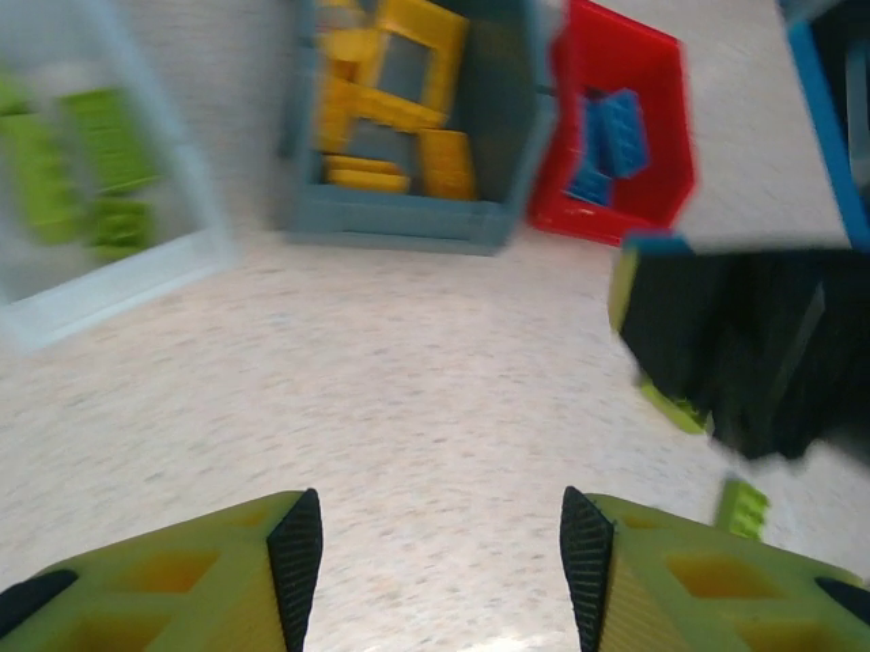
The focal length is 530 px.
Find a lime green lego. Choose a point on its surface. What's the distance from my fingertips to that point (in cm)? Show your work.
Where the fingertips would meet: pixel (442, 519), depth ≈ 9.3 cm
Lime green lego: pixel (123, 163), depth ≈ 31.7 cm
Ahead = object depth - fingertip depth = 31.7 - 9.3 = 22.4 cm
Right of the fingertips ≈ -19.0 cm
Down from the fingertips ≈ -13.2 cm
Total distance = √(ahead² + right² + down²) = √(22.4² + (-19.0)² + (-13.2)²) = 32.2 cm
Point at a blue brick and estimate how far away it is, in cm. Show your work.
Pixel: (623, 135)
Edge pixels: (621, 90), (625, 177)
Size in the image = √((625 - 621)² + (177 - 90)²) = 87 px
True size ≈ 6.9 cm
Depth = focal length · true size / size in the image = 530 · 6.9 / 87 = 42.0 cm
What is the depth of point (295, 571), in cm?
7.9
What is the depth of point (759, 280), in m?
0.166
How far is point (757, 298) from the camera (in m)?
0.167
